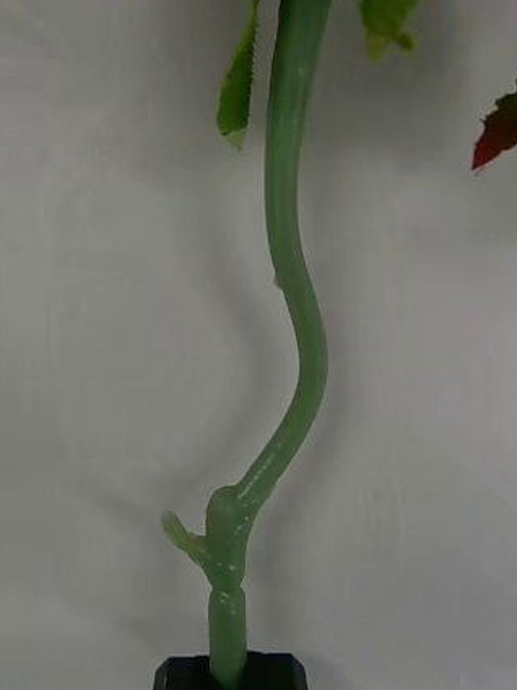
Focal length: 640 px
For this image, determine the depth of the point at column 103, row 290. Answer in a sentence.
=> From the viewpoint of this photo, the point at column 103, row 290 is 104mm away.
For this image, determine the depth of the point at column 366, row 567. Answer in a sentence.
=> The distance between the camera and the point at column 366, row 567 comes out to 103mm.
In this picture, how far from the camera is the point at column 109, row 615? Answer in a sentence.
=> The point at column 109, row 615 is at a depth of 110mm.
Determine whether the point at column 99, row 625 is located at a distance greater than 210mm from the camera.
=> no
